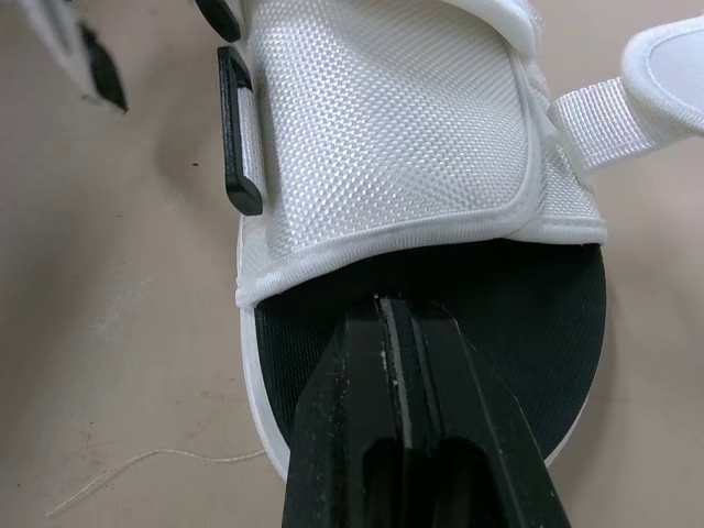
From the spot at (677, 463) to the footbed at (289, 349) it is 113 mm.
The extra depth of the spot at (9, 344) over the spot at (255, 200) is 25 mm.
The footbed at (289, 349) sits 102 mm from the camera.
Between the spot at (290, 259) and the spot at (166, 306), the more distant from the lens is the spot at (166, 306).
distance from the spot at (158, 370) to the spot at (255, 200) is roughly 59 mm
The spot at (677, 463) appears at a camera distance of 119 mm.
